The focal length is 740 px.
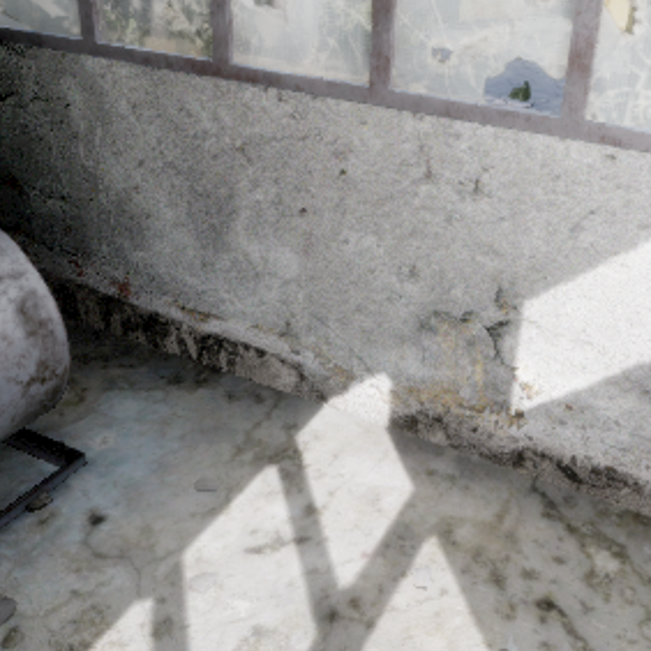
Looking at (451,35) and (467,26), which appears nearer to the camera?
(451,35)

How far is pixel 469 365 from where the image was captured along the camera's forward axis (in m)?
5.39

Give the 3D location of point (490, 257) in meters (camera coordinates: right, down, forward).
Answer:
(1.14, -0.48, 4.89)

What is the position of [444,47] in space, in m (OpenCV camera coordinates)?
(3.72, -8.66, 21.72)

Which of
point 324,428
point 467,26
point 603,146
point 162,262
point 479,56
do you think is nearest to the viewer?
point 603,146

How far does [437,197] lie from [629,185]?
1.28 meters

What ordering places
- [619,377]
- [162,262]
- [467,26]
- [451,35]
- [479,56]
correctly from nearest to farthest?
[619,377], [162,262], [479,56], [451,35], [467,26]

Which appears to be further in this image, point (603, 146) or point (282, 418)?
point (282, 418)

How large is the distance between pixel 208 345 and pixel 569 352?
3234 millimetres

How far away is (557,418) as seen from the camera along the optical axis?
5200 millimetres

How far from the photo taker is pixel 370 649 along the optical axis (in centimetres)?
444

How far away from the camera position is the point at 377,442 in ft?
19.5

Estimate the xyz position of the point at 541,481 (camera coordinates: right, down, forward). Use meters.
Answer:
(1.63, 1.13, 5.51)

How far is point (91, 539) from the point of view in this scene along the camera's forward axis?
5.23m

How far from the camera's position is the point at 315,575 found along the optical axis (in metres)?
4.89

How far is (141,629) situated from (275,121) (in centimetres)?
332

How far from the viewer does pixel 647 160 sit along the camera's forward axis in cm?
405

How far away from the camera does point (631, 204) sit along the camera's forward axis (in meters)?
4.22

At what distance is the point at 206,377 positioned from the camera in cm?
674

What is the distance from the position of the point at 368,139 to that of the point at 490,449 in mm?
2502

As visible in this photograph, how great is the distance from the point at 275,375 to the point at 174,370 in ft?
3.15

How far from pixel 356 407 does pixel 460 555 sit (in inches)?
62.9

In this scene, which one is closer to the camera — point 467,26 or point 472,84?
point 472,84
